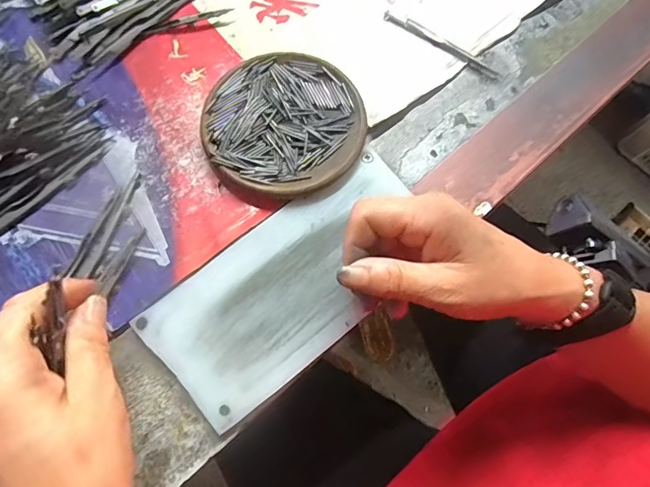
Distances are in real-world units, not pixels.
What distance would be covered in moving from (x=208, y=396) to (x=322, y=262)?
109 millimetres

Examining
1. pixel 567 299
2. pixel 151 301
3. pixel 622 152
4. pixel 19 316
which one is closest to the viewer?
pixel 19 316

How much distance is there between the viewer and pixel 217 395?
0.284 m

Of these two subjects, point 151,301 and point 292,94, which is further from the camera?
point 292,94

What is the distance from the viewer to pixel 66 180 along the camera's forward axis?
1.059 feet

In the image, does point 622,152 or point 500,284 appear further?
point 622,152

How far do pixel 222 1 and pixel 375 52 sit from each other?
131 mm

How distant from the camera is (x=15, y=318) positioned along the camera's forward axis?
21.9 cm

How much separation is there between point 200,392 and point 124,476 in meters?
0.076

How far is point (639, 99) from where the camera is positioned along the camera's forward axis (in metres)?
0.990

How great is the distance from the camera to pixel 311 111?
334 mm

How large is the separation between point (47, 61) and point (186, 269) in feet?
0.653

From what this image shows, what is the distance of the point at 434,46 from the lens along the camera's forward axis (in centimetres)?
35.7

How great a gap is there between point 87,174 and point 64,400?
0.176m

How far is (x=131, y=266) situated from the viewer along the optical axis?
312mm

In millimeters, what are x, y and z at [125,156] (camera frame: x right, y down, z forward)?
(-144, -63, 332)

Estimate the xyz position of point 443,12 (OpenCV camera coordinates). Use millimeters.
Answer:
(98, -190, 366)

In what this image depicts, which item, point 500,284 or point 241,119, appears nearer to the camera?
point 500,284

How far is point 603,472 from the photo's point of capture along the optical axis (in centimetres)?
31.4

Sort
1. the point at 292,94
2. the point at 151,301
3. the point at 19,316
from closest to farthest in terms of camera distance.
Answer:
the point at 19,316, the point at 151,301, the point at 292,94

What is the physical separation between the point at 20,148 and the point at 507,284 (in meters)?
0.324

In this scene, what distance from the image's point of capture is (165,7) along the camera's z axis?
354 mm

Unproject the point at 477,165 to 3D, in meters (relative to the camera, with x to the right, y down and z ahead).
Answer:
(0.113, -0.058, 0.331)
